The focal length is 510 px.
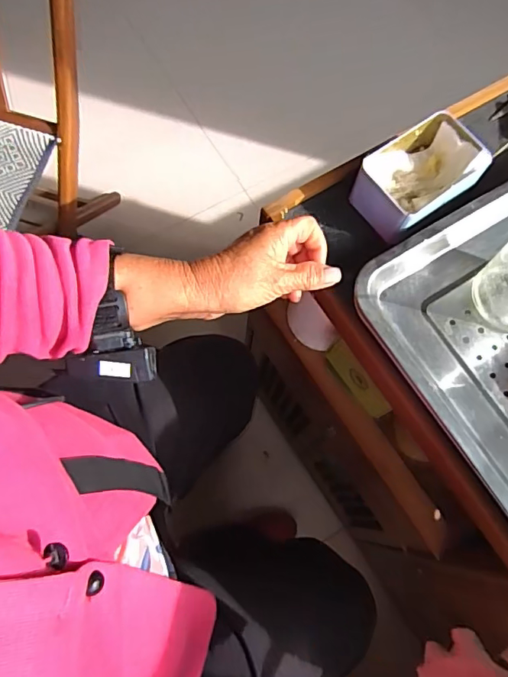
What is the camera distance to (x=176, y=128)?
54.12 inches

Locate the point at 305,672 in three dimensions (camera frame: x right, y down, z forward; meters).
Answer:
(0.053, 0.343, 0.513)

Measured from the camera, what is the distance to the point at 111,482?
0.40m

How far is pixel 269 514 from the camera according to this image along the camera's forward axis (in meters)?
1.01

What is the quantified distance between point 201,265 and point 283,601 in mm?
419

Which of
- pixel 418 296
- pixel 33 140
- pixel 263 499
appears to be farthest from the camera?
pixel 263 499

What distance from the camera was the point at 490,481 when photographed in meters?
0.41

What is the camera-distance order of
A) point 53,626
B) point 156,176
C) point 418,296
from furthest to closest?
point 156,176
point 418,296
point 53,626

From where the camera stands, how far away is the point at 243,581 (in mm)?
620

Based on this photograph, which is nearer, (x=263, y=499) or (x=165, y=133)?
(x=263, y=499)

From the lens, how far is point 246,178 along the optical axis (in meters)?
1.36

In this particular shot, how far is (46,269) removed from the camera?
370 mm

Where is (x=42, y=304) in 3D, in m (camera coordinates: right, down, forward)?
(-0.156, -0.025, 0.372)

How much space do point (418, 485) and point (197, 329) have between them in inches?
14.15

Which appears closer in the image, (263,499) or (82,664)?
(82,664)

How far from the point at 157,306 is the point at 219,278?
53 millimetres

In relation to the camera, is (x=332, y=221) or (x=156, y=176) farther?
(x=156, y=176)

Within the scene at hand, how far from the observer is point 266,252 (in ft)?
1.34

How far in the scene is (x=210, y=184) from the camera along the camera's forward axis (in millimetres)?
1336

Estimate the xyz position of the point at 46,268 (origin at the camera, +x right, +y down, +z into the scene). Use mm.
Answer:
(-152, -52, 370)

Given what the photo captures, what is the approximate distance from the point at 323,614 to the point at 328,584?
52mm

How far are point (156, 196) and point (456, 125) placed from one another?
946 mm

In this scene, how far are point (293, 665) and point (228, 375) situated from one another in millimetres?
380
